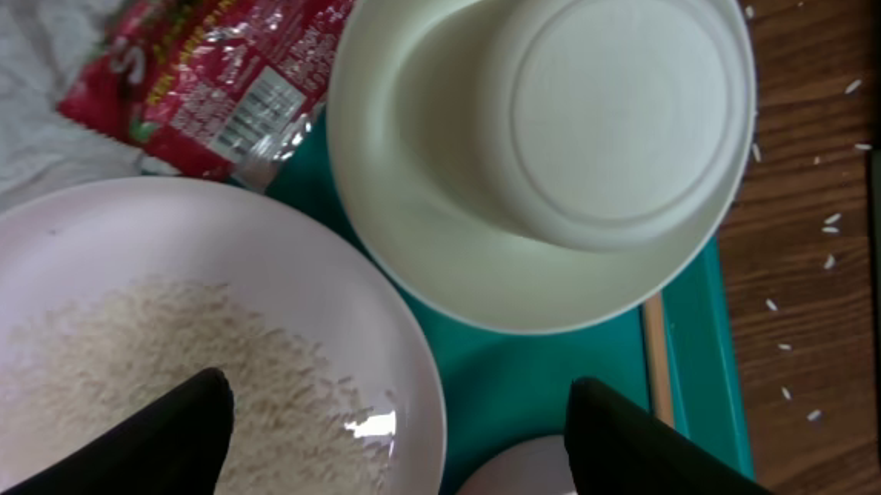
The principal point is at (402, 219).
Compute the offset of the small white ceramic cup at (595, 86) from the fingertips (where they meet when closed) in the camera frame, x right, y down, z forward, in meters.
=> (0.038, -0.059, -0.001)
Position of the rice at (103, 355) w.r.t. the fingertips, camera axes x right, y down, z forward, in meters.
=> (-0.105, 0.015, 0.081)
